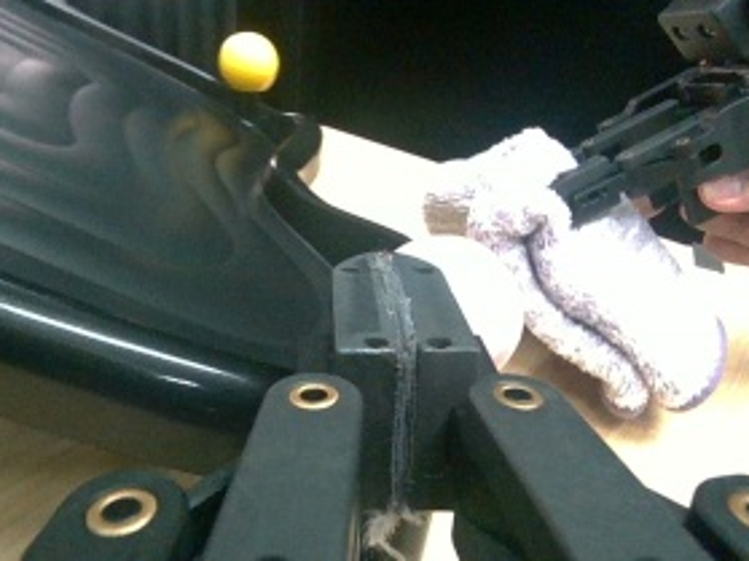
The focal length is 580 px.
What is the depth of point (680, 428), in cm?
28.4
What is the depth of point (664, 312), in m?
0.264
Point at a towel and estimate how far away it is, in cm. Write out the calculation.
Pixel: (618, 315)
Opposite edges: (471, 159), (709, 393)
Apparent span = sqrt((709 - 471)^2 + (393 - 159)^2) = 334 px
Real span: about 15.3 cm
Depth = focal length * real span / apparent span = 580 * 15.3 / 334 = 26.6 cm
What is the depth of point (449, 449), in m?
0.085
